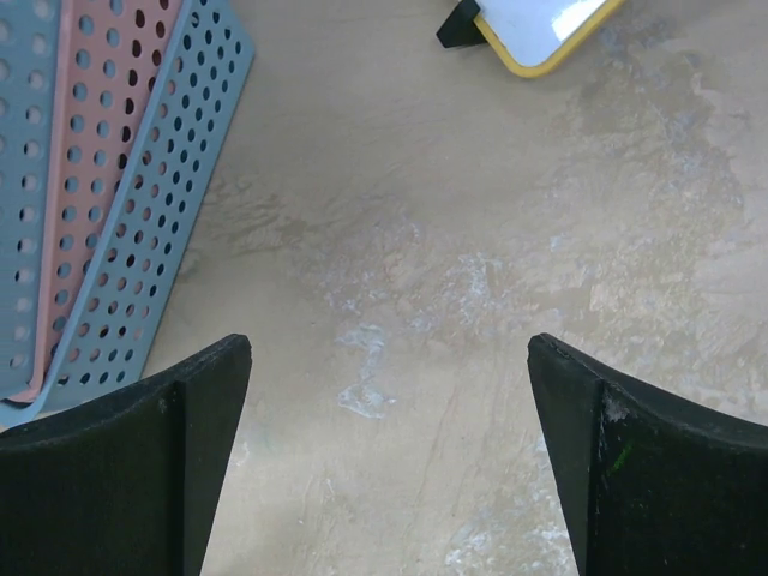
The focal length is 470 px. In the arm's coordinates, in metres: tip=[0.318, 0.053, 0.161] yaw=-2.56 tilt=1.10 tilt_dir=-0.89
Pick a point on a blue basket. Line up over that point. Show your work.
Blue basket: pixel (108, 336)
Where the gripper would land: (437, 366)
Offset right in the image ≈ -0.190 m
Offset up in the image ≈ 0.017 m
Image right, in the arm's axes = (cos(yaw), sin(yaw)) = (cos(-2.56), sin(-2.56)) = (-0.836, -0.549)
Image up, in the arm's axes = (-sin(yaw), cos(yaw)) = (0.549, -0.836)
Move = offset right × image right + offset up × image up = -0.190 × (-0.836, -0.549) + 0.017 × (0.549, -0.836) = (0.168, 0.090) m
Goal = tip + move = (0.318, 0.053) + (0.168, 0.090) = (0.486, 0.143) m
Length of the move = √(0.168² + 0.090²) = 0.191 m
Lined up already (within 0.02 m)? 0.191 ≥ 0.02, so no
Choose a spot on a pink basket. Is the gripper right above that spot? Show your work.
Pink basket: pixel (113, 41)
Where the gripper would land: (437, 366)
Offset right in the image ≈ -0.143 m
Offset up in the image ≈ 0.155 m
Image right, in the arm's axes = (cos(yaw), sin(yaw)) = (cos(-2.56), sin(-2.56)) = (-0.836, -0.549)
Image up, in the arm's axes = (-sin(yaw), cos(yaw)) = (0.549, -0.836)
Move = offset right × image right + offset up × image up = -0.143 × (-0.836, -0.549) + 0.155 × (0.549, -0.836) = (0.205, -0.051) m
Goal = tip + move = (0.318, 0.053) + (0.205, -0.051) = (0.523, 0.002) m
Length of the move = √(0.205² + (-0.051)²) = 0.211 m
Lined up (within 0.02 m)? 0.211 ≥ 0.02, so no
